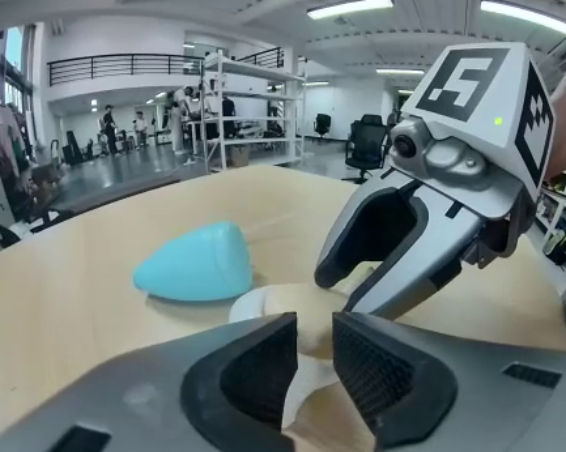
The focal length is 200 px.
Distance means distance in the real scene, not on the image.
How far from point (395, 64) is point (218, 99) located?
15.284ft

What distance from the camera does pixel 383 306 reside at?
9.5 cm

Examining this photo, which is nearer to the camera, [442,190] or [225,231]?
[442,190]

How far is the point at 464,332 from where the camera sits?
0.15m

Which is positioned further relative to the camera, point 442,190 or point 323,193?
point 323,193

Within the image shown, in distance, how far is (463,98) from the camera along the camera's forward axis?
0.07 metres

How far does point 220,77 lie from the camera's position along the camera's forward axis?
95.15 inches

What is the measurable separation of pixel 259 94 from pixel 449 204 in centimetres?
364.3

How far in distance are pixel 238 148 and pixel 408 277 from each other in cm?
350.9

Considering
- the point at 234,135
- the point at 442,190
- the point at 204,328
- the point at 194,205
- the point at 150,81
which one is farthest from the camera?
the point at 150,81

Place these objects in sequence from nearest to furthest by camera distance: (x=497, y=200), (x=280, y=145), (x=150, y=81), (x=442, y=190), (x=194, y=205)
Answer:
(x=497, y=200), (x=442, y=190), (x=194, y=205), (x=280, y=145), (x=150, y=81)

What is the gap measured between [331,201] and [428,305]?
0.34m

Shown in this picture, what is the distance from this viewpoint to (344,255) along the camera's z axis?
0.16 m

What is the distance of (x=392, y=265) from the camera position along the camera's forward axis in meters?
0.10

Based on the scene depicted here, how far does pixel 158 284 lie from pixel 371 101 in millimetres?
6264

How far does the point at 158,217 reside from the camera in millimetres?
428

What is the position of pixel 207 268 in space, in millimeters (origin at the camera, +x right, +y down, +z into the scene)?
(-71, 40, 183)

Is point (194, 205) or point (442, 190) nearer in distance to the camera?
point (442, 190)

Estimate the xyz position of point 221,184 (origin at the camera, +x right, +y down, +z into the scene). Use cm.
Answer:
(-19.5, -12.8, 61.4)

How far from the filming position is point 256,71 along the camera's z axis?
2.88 metres

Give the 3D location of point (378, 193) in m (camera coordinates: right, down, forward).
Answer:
(0.076, -0.026, 0.144)

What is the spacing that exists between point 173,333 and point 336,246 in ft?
0.64

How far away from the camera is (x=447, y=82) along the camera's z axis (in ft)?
0.26
